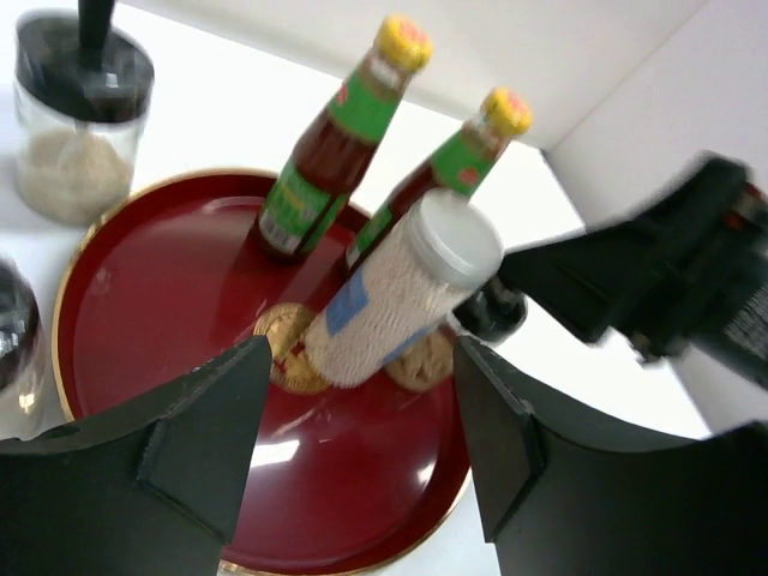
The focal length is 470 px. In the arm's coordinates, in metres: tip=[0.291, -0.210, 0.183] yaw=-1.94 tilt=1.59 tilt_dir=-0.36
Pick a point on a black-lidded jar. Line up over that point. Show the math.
Black-lidded jar: pixel (84, 77)
Where the gripper would land: (209, 492)
Offset right in the picture ≈ -0.129 m
Offset up in the picture ≈ 0.148 m
Picture right, in the arm's axes = (cos(yaw), sin(yaw)) = (cos(-1.94), sin(-1.94)) = (-0.361, -0.933)
Picture up, in the arm's axes = (-sin(yaw), cos(yaw)) = (0.933, -0.361)
Move = offset right × picture right + offset up × picture up = -0.129 × (-0.361, -0.933) + 0.148 × (0.933, -0.361) = (0.185, 0.067) m
Goal = tip + move = (0.291, -0.210) + (0.185, 0.067) = (0.476, -0.143) m
Length of the move = √(0.185² + 0.067²) = 0.197 m
Lined up already (within 0.02 m)? 0.197 ≥ 0.02, so no
